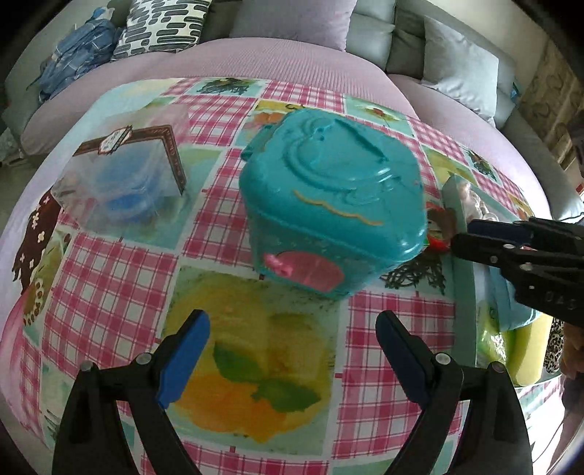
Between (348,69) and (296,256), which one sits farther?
(348,69)

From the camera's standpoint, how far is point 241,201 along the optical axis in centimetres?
17.5

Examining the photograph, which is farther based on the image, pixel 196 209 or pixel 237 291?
pixel 196 209

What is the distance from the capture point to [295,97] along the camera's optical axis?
272mm

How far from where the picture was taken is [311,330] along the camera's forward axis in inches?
5.39

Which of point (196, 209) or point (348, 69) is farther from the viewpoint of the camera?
point (348, 69)

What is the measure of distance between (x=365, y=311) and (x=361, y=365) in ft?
0.124

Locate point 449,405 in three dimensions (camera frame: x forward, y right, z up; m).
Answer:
(0.043, 0.048, -0.047)

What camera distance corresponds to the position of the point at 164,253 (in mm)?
145

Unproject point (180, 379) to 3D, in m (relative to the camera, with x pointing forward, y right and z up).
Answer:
(0.071, -0.044, -0.051)

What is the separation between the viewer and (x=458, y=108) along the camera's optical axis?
477mm

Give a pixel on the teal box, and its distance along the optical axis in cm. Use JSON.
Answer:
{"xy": [328, 204], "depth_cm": 7.3}

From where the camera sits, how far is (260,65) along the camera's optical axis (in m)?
0.351

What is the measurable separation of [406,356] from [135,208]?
184 mm

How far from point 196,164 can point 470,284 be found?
10.52 inches

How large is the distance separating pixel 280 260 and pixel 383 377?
107 millimetres

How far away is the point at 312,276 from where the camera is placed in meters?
0.117

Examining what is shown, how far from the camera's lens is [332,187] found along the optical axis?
2.96 inches
